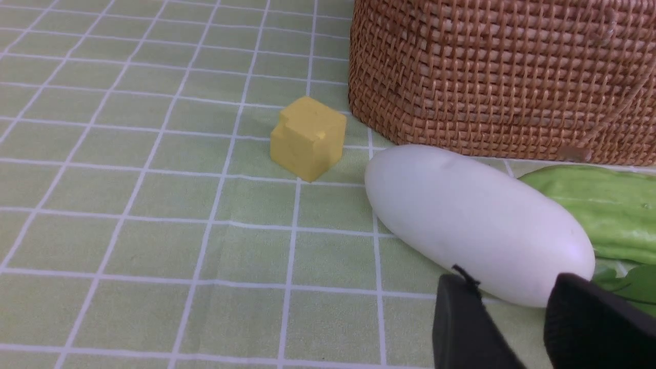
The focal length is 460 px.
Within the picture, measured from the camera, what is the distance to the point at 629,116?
293 millimetres

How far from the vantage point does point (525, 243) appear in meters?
0.205

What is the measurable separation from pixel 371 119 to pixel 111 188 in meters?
0.173

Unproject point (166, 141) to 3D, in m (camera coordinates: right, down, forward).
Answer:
(-0.108, -0.032, 0.304)

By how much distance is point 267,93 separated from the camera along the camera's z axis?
354 millimetres

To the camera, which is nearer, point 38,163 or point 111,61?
point 38,163

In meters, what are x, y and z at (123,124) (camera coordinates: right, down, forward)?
(-0.139, -0.044, 0.313)

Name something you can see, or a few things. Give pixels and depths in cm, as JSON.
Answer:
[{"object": "gourd", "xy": [599, 205], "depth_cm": 23.6}]

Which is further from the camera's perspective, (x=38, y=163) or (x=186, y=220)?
(x=38, y=163)

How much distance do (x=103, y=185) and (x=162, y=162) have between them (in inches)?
1.42

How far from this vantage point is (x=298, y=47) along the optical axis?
407 mm

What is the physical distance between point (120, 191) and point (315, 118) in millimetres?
122

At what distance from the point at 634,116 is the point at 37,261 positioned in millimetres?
353

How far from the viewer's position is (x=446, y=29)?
0.256 metres

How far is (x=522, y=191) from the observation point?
8.68 inches

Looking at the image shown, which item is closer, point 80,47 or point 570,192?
point 570,192

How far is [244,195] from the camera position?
0.276 meters

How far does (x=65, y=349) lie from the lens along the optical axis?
0.203 m
